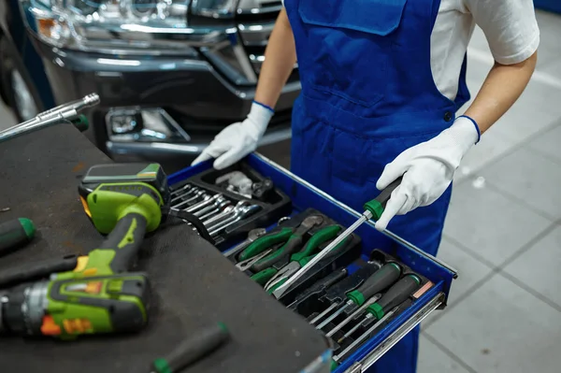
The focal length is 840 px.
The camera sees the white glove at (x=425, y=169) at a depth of 1.20m.
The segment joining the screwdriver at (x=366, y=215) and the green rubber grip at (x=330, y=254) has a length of 0.10m.
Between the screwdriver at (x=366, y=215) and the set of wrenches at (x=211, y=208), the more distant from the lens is the set of wrenches.
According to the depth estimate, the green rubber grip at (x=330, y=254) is 1.22m from the camera.
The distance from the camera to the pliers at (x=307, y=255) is 1.21m.
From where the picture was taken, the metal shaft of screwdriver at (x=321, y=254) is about 1.14m away.
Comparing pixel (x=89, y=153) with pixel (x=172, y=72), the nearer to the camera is pixel (x=89, y=153).
